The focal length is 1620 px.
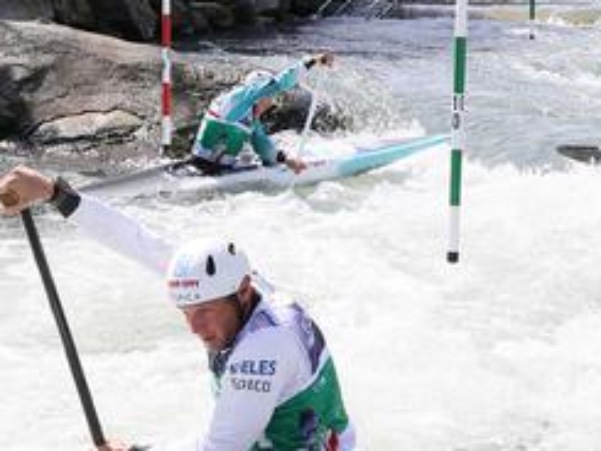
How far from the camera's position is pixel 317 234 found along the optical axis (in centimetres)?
1128

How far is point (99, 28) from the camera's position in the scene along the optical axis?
69.3 feet

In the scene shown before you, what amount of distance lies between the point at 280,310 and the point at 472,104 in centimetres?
1268

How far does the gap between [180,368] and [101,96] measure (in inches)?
244

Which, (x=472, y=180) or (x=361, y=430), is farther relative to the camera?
(x=472, y=180)

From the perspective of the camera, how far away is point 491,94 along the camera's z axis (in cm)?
1859

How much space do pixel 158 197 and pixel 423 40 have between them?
13.1 meters

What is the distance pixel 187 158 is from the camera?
12.6m

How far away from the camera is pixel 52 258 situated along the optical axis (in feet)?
34.4

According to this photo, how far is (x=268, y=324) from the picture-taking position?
16.5 ft

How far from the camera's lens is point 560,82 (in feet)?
65.8

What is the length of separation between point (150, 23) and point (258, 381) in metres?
17.3

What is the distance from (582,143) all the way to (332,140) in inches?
94.5

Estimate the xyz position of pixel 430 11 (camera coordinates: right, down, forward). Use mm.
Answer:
(2501, -4127, 30850)

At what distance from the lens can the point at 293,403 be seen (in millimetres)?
5208

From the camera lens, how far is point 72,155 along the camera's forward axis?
13.4 meters

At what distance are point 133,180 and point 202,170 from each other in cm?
73

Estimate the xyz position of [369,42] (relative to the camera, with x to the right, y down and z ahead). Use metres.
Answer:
(1.03, -2.73, 23.98)

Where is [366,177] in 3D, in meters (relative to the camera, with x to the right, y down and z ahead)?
(0.54, -0.39, 13.22)
